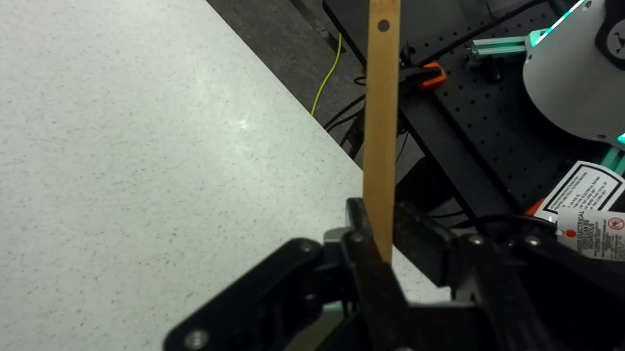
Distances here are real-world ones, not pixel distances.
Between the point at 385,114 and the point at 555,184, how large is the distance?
0.364 meters

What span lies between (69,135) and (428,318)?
33.4 centimetres

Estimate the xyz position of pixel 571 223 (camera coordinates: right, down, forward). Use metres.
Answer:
(0.242, 0.045, 0.337)

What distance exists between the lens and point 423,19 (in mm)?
500

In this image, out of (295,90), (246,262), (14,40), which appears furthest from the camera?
(295,90)

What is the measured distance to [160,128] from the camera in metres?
0.323

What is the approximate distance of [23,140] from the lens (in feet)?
0.995

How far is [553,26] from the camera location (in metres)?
0.421

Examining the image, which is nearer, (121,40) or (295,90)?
(121,40)

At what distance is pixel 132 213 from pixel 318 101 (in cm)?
120.4

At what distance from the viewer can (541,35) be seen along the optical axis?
0.457 m

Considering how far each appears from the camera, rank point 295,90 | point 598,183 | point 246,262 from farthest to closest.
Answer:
point 295,90 → point 598,183 → point 246,262

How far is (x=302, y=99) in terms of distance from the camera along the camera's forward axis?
1.423 metres

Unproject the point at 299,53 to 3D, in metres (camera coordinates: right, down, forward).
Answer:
(-0.062, -0.521, 1.516)

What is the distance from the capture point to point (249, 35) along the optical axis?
151.7 cm

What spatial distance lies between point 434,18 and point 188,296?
47.0 cm

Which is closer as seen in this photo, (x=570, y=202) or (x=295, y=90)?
(x=570, y=202)

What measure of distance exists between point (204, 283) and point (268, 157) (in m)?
0.119

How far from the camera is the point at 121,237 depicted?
0.927ft

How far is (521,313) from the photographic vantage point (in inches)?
3.25

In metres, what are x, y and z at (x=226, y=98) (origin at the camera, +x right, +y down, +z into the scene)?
(-0.084, -0.075, 0.344)

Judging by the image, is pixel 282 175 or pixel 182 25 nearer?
pixel 282 175

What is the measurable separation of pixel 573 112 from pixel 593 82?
0.041 metres
